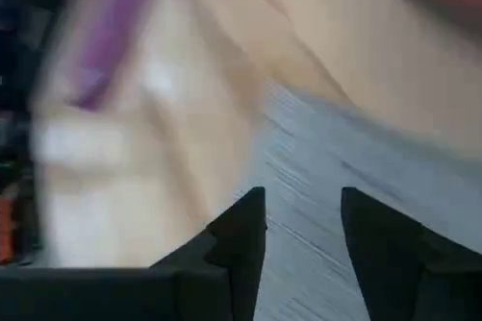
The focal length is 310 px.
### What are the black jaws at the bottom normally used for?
They are used to grip and hold objects.

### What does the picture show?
A blurry view past two black gripper fingers of a grey, mat-like area on a light wooden-looking surface, with a purple object at the upper left.

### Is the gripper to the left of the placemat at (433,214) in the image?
yes

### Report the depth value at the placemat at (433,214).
0.137m

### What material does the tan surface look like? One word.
Wood

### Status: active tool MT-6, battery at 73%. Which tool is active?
The active tool is MT-6.

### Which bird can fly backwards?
The hummingbird

